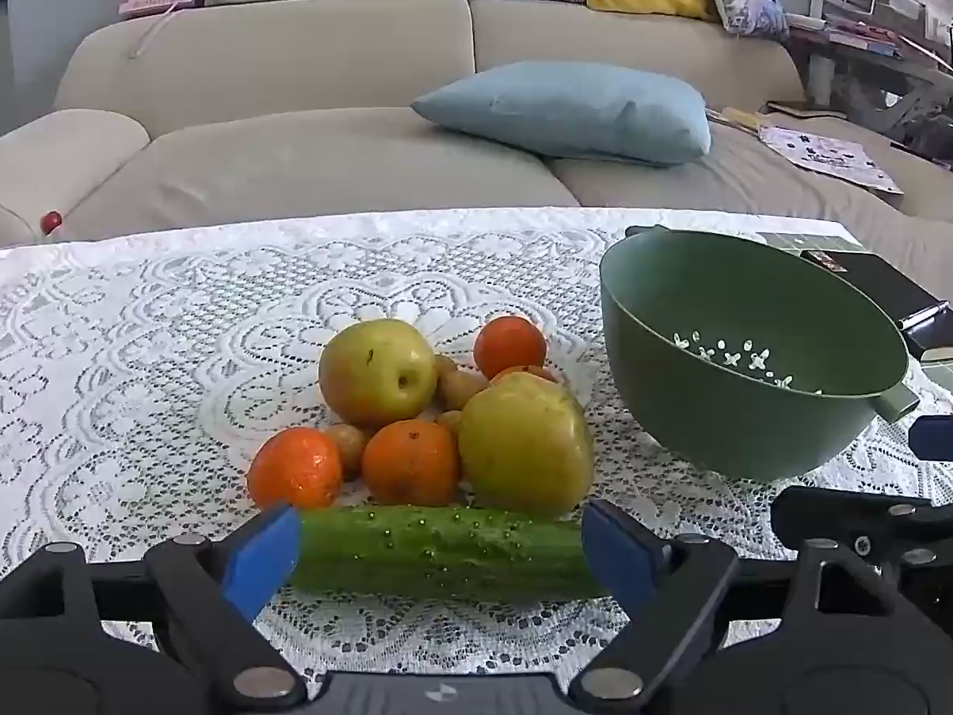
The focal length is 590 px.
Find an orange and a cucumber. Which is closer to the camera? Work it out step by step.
Orange: pixel (293, 468), depth: about 25.4 cm
Cucumber: pixel (381, 551), depth: about 22.3 cm
Compare the depths: 22.3 < 25.4
Closer: cucumber
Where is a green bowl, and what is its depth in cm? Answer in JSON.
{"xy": [746, 357], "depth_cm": 39.5}
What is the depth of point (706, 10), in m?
1.27
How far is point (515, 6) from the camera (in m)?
1.21
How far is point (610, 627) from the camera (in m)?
0.23
